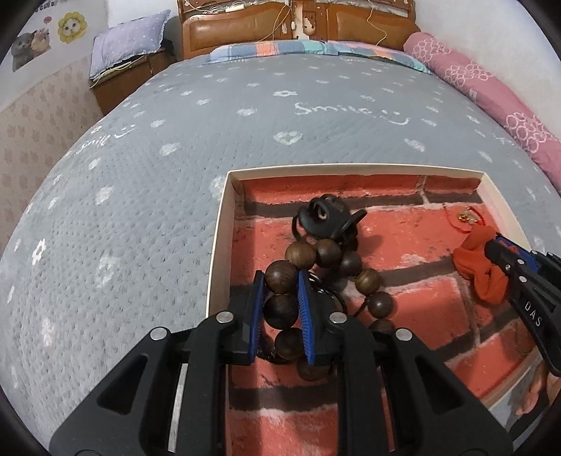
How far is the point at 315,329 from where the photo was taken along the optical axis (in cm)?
7.0

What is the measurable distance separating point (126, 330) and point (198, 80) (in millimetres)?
780

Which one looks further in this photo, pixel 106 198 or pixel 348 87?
pixel 348 87

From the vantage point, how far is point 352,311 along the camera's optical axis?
0.140 metres

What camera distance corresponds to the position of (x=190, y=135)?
0.320 meters

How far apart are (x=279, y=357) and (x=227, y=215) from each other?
11.5cm

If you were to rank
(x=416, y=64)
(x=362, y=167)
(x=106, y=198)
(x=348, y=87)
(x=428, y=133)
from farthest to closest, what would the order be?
1. (x=416, y=64)
2. (x=348, y=87)
3. (x=428, y=133)
4. (x=106, y=198)
5. (x=362, y=167)

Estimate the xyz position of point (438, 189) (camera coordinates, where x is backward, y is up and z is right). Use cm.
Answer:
(-21.0, 4.1, 19.2)

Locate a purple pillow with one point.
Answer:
[126, 46]

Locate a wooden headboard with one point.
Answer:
(280,27)

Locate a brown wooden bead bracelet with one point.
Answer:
(280, 308)

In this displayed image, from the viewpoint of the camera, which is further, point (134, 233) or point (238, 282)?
point (134, 233)

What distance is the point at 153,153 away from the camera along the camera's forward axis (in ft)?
0.970

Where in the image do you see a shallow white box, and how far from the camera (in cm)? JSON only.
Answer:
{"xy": [219, 224], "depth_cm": 15.4}

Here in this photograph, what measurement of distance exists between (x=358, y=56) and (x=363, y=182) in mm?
1136

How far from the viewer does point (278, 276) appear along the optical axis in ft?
0.363

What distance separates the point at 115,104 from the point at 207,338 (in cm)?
183.6

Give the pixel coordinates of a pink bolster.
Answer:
(491, 95)

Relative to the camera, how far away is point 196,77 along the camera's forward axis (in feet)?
2.137

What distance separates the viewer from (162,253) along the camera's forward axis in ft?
0.591

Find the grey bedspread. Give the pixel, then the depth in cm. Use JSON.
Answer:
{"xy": [175, 147], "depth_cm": 30.0}

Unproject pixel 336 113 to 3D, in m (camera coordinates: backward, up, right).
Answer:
(-0.346, 0.198, 0.101)

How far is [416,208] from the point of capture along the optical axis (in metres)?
0.196
